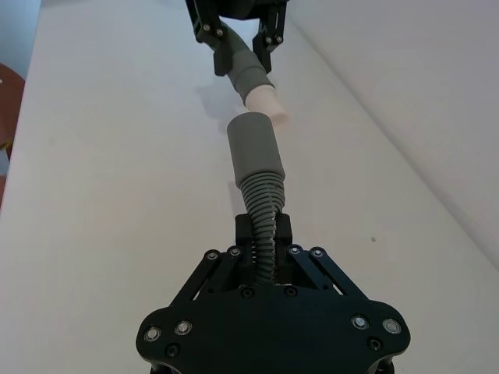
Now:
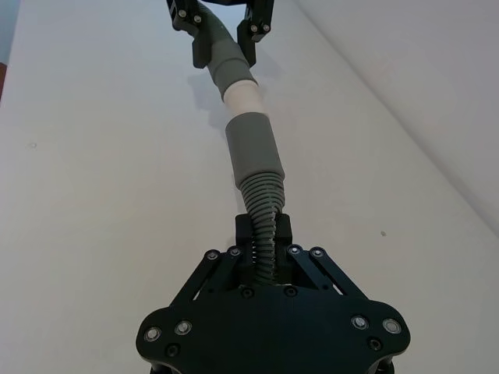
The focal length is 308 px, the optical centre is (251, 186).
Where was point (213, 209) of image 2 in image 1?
[222, 207]
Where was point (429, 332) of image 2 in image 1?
[418, 326]
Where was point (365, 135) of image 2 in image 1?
[362, 147]
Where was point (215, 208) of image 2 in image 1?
[224, 206]
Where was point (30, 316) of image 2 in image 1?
[54, 295]
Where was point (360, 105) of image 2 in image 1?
[358, 119]
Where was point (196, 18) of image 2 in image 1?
[218, 31]
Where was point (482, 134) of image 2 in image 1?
[469, 151]
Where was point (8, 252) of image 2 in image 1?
[32, 237]
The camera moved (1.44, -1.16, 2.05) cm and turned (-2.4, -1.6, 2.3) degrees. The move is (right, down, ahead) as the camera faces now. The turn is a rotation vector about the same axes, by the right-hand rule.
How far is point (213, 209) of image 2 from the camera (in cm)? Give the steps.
In image 1: (222, 207)
Lens distortion: small
With the camera's turn undone = (222, 207) rotated by (2.4, 1.6, -2.3) degrees = (231, 195)
Parallax in x = 231 - 213 = 18 px
Pixels from centre = 231 - 251 = -20 px
Depth = (focal length · move right - pixels from centre · move ahead) / parallax = (308 · 1.44 - (-20) · 2.05) / 18 = (443.52 - (-41)) / 18 = 484.52 / 18 = 26.9 cm
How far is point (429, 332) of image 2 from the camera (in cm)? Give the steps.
In image 1: (418, 326)
Lens distortion: small
With the camera's turn undone = (418, 326) rotated by (2.4, 1.6, -2.3) degrees = (431, 306)
Parallax in y = 306 - 332 = -26 px
Pixels from centre = 306 - 186 = 120 px
Depth = (focal length · move down - pixels from centre · move ahead) / parallax = (308 · (-1.16) - 120 · 2.05) / (-26) = (-357.28 - 246) / (-26) = -603.28 / (-26) = 23.2 cm
